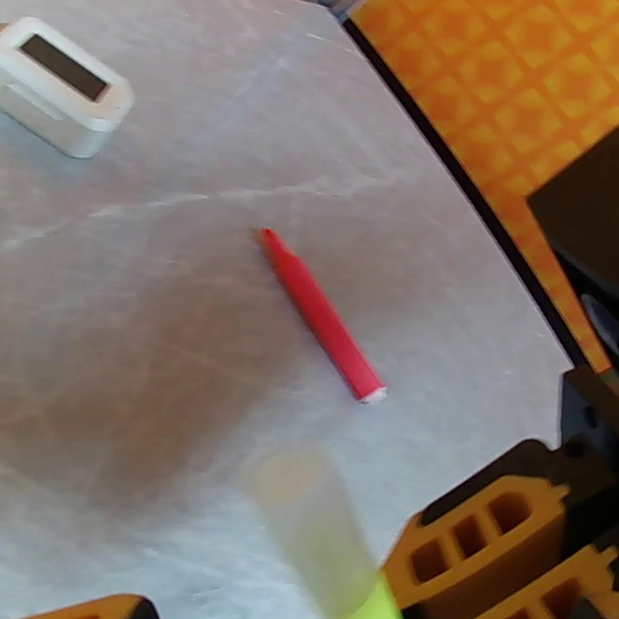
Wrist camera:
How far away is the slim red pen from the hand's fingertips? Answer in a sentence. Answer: It measures 11.1 in.
